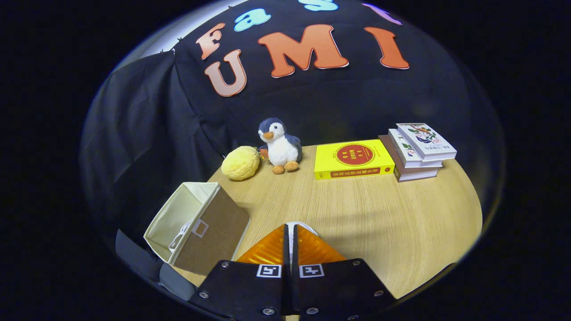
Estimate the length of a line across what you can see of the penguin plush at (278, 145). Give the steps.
Real size ≈ 12.2 cm
Edges: (267, 152), (295, 136)
Apparent size = √((295 - 267)² + (152 - 136)²) = 32 px
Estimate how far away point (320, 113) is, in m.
0.65
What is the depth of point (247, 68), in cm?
56.4
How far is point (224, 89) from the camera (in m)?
0.70
